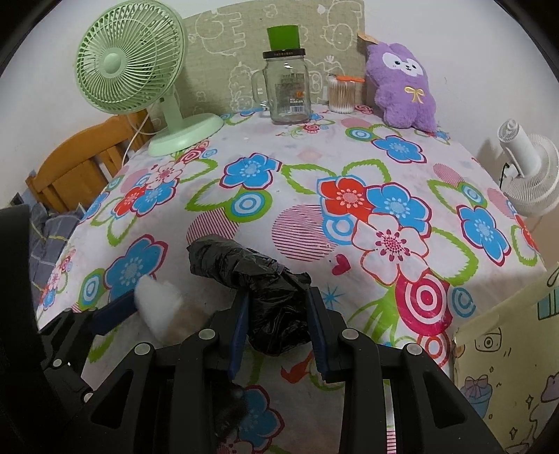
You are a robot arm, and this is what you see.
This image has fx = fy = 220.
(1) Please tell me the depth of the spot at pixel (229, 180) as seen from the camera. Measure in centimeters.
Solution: about 24.6 cm
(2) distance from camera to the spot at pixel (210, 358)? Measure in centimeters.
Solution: about 6.7 cm
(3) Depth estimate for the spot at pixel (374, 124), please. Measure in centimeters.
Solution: about 32.1 cm
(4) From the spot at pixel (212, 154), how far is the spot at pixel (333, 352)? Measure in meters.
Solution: about 0.314 m
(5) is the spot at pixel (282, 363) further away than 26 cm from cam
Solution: nope
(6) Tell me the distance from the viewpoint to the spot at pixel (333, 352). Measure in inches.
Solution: about 2.8 in
